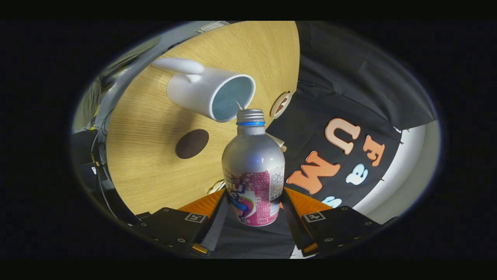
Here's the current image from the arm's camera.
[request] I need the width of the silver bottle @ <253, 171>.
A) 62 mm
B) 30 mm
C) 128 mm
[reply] A) 62 mm
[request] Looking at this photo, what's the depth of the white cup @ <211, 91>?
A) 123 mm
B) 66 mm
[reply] A) 123 mm
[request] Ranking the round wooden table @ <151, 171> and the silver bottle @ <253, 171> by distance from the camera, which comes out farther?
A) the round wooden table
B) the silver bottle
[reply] A) the round wooden table
